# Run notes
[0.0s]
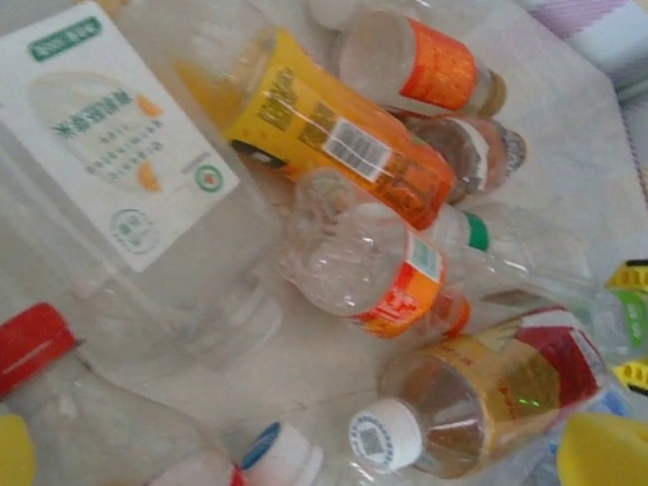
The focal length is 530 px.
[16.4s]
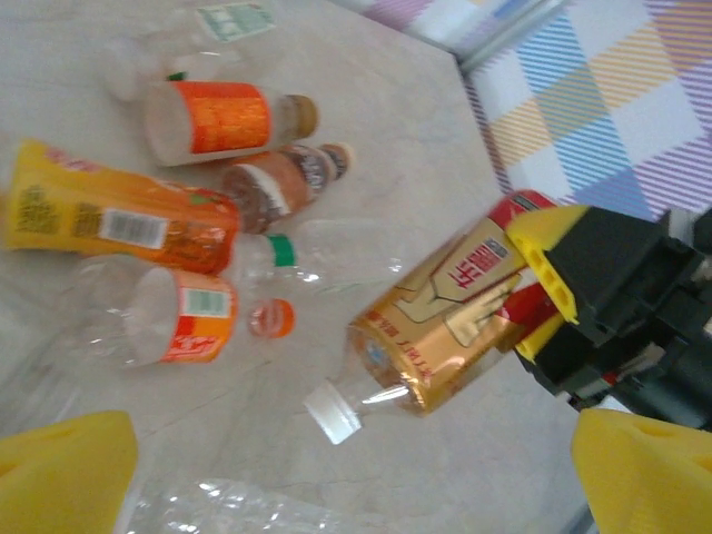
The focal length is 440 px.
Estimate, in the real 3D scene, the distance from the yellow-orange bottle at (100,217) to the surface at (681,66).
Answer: Roughly 70.7 cm.
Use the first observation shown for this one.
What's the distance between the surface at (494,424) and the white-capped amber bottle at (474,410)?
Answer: Roughly 1.2 cm.
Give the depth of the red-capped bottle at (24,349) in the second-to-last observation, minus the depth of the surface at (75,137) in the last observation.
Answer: -15.3 cm.
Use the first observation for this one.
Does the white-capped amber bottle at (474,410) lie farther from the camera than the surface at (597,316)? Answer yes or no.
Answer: No.
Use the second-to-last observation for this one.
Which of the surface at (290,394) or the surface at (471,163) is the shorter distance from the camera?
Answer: The surface at (290,394).
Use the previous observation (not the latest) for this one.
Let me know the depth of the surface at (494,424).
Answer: Roughly 25.0 cm.
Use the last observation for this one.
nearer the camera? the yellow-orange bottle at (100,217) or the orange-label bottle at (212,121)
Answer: The yellow-orange bottle.
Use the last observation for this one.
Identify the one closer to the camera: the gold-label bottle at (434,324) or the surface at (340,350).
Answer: The gold-label bottle at (434,324).
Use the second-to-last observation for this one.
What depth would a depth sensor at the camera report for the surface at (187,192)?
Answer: Roughly 19.2 cm.
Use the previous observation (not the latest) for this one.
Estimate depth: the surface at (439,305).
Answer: Roughly 31.0 cm.
